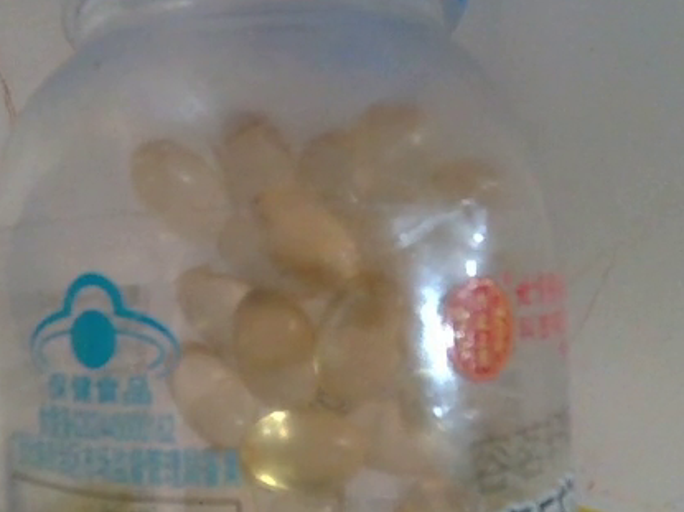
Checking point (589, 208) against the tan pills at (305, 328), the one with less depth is the tan pills at (305, 328).
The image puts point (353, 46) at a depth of 2.7 inches.
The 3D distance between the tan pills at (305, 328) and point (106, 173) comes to 1.0 inches.
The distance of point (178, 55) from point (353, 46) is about 0.7 inches.
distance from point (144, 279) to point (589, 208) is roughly 2.8 inches
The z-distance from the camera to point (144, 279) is 2.2 inches.
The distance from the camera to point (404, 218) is 2.4 inches.
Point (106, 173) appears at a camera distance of 2.4 inches.
